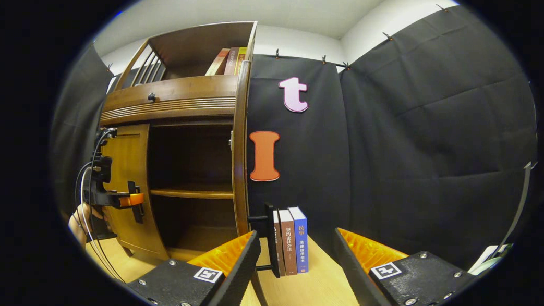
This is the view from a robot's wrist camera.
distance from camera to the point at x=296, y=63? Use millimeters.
approx. 1154 millimeters
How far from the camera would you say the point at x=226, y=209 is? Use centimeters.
approx. 81.7 centimeters
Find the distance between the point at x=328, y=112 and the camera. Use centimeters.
approx. 109.7 centimeters
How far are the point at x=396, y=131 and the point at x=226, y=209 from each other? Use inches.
approx. 41.3 inches
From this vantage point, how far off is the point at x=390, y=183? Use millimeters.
approx. 740 millimeters
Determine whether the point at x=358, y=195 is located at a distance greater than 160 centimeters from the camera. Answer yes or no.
no
